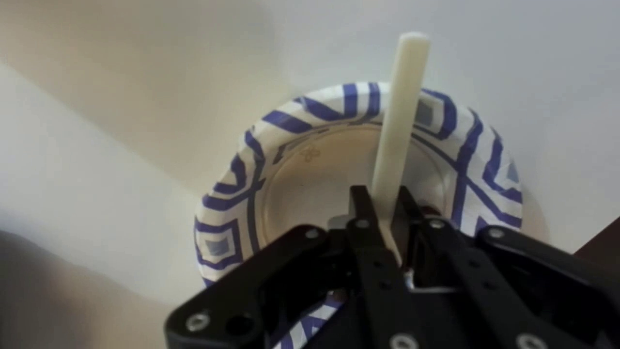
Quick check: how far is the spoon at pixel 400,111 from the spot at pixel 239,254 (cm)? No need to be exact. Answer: 9 centimetres
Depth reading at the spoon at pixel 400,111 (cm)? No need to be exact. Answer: 13 centimetres
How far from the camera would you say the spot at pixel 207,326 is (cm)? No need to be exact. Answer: 8 centimetres
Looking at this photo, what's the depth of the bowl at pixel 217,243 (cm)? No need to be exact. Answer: 15 centimetres
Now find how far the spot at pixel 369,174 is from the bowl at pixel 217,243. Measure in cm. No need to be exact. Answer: 8 centimetres
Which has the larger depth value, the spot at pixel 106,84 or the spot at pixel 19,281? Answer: the spot at pixel 19,281
